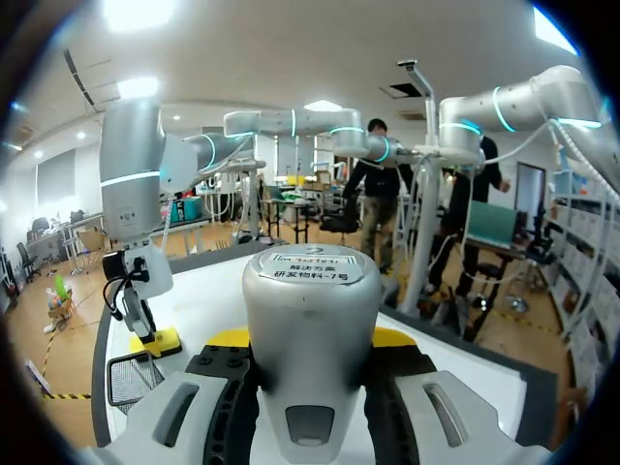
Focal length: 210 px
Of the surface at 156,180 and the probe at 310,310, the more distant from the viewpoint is the surface at 156,180.
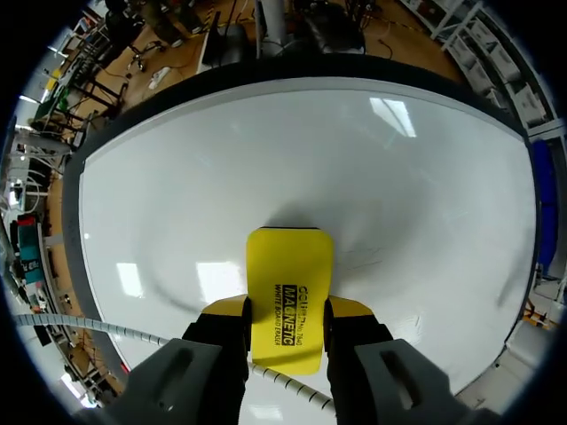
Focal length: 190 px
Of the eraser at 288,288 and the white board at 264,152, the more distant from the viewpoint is the white board.
